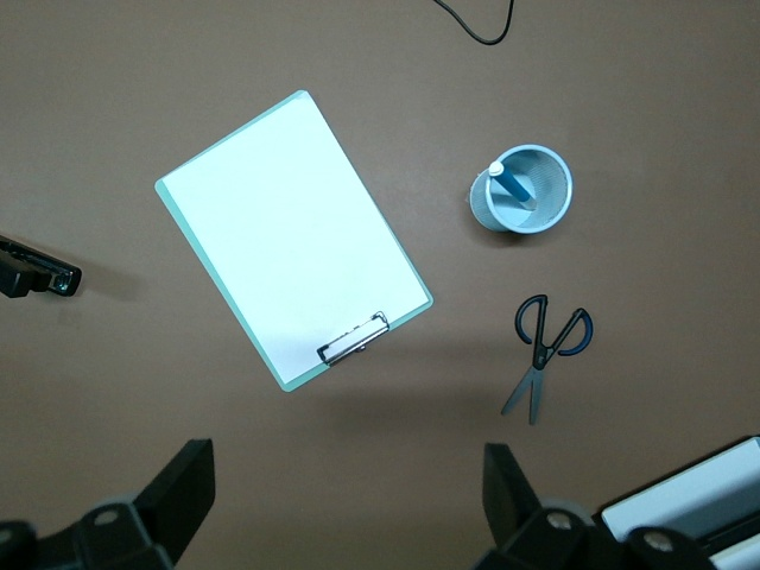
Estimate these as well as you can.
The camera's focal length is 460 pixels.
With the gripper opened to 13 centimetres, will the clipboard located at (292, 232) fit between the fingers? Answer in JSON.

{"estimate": false}

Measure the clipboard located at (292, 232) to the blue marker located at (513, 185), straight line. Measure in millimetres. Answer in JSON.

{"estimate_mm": 265}

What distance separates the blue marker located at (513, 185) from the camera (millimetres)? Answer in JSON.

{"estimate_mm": 497}

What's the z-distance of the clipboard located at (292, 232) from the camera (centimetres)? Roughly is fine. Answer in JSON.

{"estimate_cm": 57}

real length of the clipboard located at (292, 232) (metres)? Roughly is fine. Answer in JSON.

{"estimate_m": 0.31}

